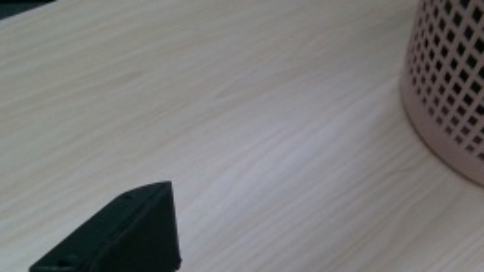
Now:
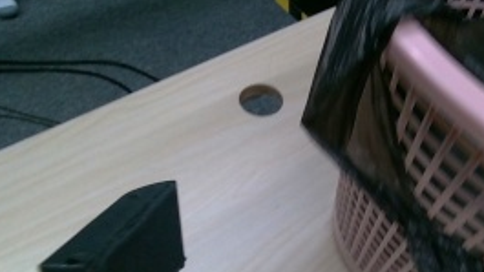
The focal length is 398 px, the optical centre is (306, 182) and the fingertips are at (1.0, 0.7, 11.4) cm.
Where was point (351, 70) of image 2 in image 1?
out of view
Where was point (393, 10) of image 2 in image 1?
out of view
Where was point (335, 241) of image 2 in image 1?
[403, 107]
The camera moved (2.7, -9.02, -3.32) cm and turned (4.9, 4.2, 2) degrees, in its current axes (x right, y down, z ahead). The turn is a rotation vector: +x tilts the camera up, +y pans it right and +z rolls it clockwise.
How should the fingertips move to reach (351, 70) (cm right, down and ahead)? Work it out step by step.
In image 1: out of view, so can't triangulate
Estimated depth ≈ 16.2 cm
Right of the camera = (x - centre x) × depth / focal length = (351 - 306) × 16.2 / 398 = 1.8 cm
Down from the camera = (y - centre y) × depth / focal length = (70 - 182) × 16.2 / 398 = -4.6 cm
From the fingertips = (right, down, depth) - fingertips = (1.8, -4.6, 16.2) - (1.0, 0.7, 11.4) = (0.8, -5.3, 4.8) cm
Would the fingertips close on that exact spot? no
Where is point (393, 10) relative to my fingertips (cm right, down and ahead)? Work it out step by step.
In image 1: out of view, so can't triangulate
Estimated depth ≈ 15.0 cm
Right of the camera = (x - centre x) × depth / focal length = (393 - 306) × 15.0 / 398 = 3.3 cm
Down from the camera = (y - centre y) × depth / focal length = (10 - 182) × 15.0 / 398 = -6.5 cm
From the fingertips = (right, down, depth) - fingertips = (3.3, -6.5, 15.0) - (1.0, 0.7, 11.4) = (2.3, -7.2, 3.6) cm
Would the fingertips close on that exact spot? no
